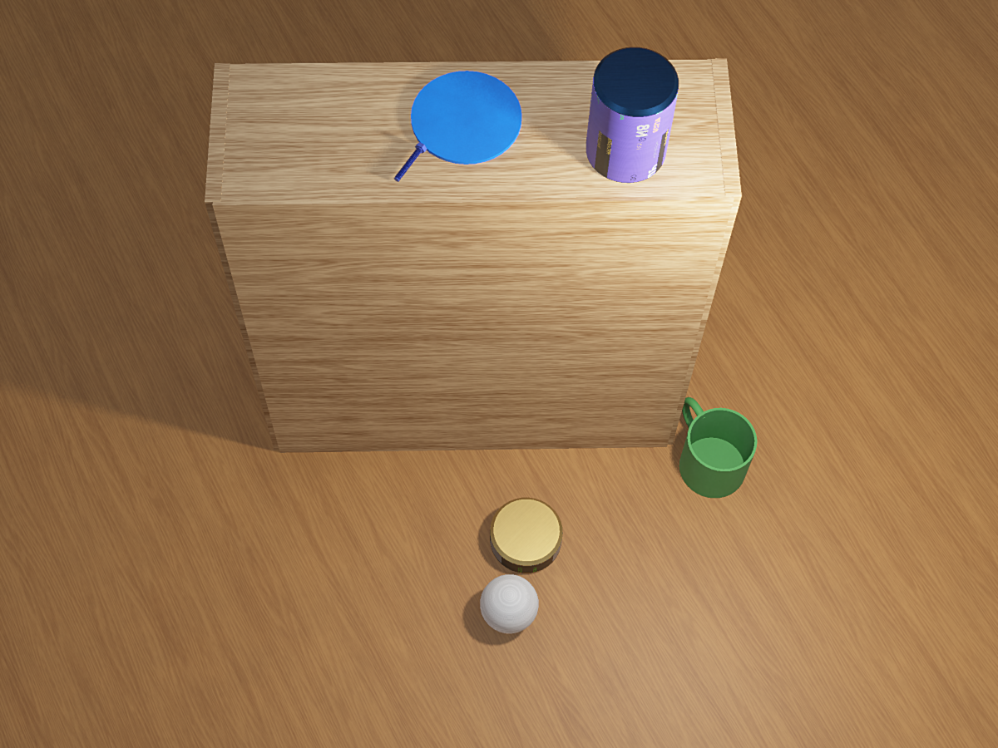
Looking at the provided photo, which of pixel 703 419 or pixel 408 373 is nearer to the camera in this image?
pixel 408 373

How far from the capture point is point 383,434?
6.147 feet

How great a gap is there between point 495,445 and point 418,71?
1.862 ft

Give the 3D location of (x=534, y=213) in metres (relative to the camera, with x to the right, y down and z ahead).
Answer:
(0.032, -0.147, 1.443)

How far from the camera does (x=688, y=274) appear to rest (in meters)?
1.550

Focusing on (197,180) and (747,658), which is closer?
(747,658)

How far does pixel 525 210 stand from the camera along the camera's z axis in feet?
4.721

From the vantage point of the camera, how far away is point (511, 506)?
1.851m

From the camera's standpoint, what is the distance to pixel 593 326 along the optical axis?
1.642 m

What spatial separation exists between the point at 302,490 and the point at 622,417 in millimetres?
394

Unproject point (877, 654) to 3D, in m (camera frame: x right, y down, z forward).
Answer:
(0.435, 0.323, 1.814)

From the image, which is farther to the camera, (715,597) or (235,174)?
(715,597)

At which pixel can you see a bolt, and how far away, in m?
(410,160), 1.435 m

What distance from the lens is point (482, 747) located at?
5.772 feet

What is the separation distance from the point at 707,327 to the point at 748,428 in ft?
0.636

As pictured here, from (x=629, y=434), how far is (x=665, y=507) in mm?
98

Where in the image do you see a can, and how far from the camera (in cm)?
(526,535), 183.5 cm

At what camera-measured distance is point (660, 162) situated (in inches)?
56.23

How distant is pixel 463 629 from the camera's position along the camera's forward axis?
1.820m
